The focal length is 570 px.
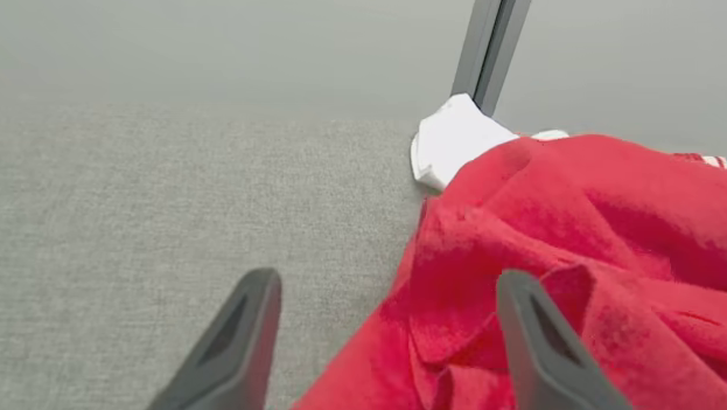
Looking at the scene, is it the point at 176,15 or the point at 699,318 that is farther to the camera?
the point at 176,15

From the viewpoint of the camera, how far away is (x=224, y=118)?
345 mm

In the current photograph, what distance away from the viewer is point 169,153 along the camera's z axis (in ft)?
0.98

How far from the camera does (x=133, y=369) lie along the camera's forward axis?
0.582ft

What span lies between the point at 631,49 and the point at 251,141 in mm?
550

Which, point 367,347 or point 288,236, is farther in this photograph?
point 288,236

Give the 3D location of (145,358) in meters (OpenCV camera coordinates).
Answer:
(-0.068, 0.048, 0.182)

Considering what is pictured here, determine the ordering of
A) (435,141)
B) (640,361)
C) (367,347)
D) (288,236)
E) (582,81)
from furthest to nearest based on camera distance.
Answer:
(582,81) > (435,141) > (288,236) > (367,347) > (640,361)

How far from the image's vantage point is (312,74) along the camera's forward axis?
0.66 metres

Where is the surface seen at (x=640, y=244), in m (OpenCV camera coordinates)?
(0.111, 0.016, 0.222)

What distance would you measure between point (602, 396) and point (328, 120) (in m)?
0.30

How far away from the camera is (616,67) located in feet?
2.29

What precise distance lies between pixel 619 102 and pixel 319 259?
61.9cm

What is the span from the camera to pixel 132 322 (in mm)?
194

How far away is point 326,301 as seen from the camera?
0.696 feet

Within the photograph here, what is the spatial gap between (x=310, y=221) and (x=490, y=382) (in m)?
0.14

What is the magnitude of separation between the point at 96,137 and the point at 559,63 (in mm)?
551

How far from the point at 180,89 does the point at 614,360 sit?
606 millimetres

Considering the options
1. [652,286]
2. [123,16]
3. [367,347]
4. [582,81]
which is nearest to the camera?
[367,347]

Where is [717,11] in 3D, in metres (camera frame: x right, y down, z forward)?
(0.421, -0.232, 0.664)

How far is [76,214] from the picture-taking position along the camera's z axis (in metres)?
0.24

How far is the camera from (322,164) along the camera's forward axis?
12.12 inches

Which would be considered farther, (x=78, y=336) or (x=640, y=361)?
(x=78, y=336)
